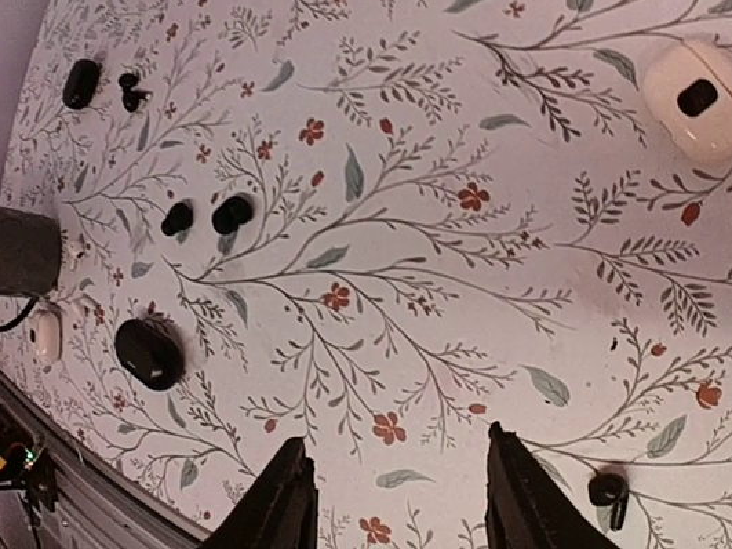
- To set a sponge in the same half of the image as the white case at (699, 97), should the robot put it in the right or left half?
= right
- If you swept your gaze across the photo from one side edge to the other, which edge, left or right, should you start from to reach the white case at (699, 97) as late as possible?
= left
